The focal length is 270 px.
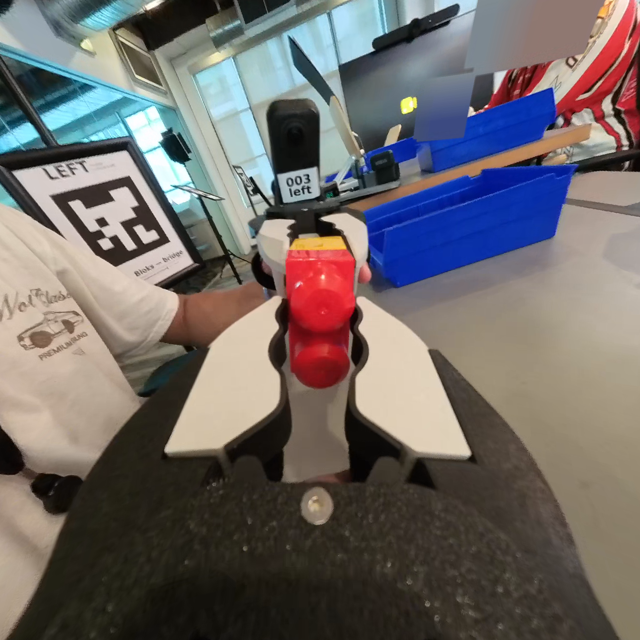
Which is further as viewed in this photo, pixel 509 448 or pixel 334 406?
pixel 334 406

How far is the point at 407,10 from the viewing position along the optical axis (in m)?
3.52

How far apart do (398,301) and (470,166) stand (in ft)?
1.72

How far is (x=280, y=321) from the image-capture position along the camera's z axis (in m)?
0.11

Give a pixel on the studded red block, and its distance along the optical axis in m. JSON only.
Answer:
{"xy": [320, 312], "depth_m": 0.110}

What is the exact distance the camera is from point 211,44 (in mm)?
3827

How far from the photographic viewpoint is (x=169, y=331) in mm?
439

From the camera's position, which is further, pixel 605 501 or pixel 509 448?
pixel 605 501

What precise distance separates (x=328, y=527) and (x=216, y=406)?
4.1cm

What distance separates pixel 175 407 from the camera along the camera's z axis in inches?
2.82

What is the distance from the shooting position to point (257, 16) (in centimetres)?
322.7

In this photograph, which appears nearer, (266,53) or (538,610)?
(538,610)

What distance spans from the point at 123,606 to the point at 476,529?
5.6 cm

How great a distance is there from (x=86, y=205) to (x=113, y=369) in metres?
0.37

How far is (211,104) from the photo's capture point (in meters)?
4.36

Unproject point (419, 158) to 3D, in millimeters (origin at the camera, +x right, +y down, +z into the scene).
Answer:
(322, -522, 868)

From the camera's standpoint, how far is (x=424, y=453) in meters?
0.06

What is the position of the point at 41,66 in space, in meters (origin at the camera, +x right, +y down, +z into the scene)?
(-2.392, -2.177, 2.303)
